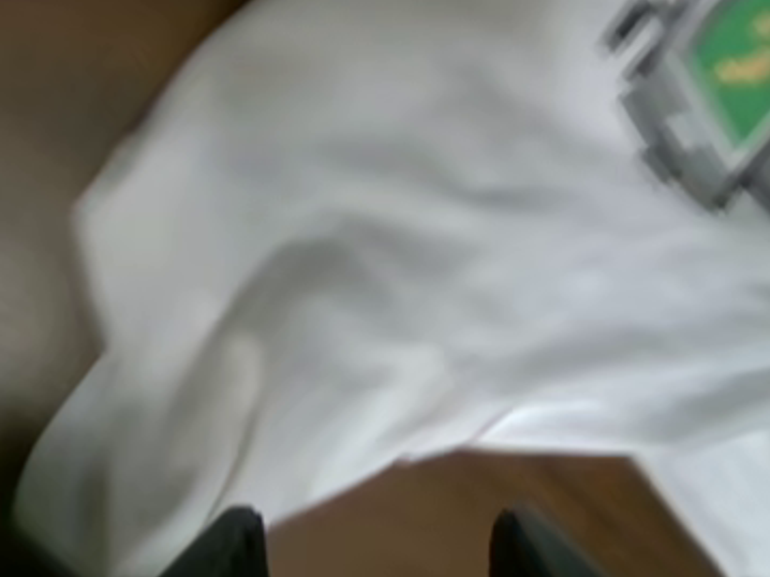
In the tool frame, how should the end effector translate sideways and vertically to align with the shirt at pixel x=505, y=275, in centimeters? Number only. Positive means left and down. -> [-5.2, 4.5]
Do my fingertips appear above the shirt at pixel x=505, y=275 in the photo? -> no
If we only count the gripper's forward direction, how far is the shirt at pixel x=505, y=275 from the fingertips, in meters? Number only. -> 0.187
